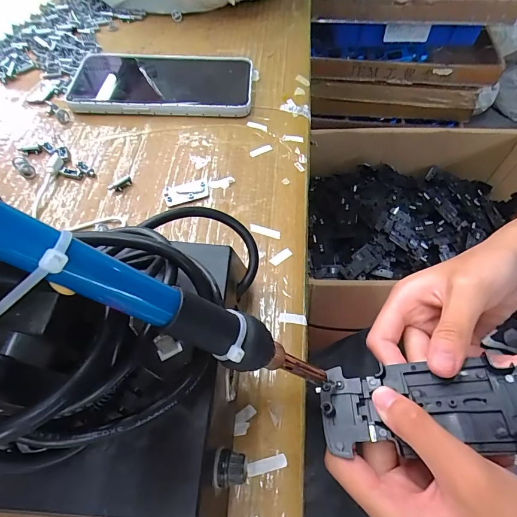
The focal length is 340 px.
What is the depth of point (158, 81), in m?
0.319
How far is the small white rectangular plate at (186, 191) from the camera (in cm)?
26.4
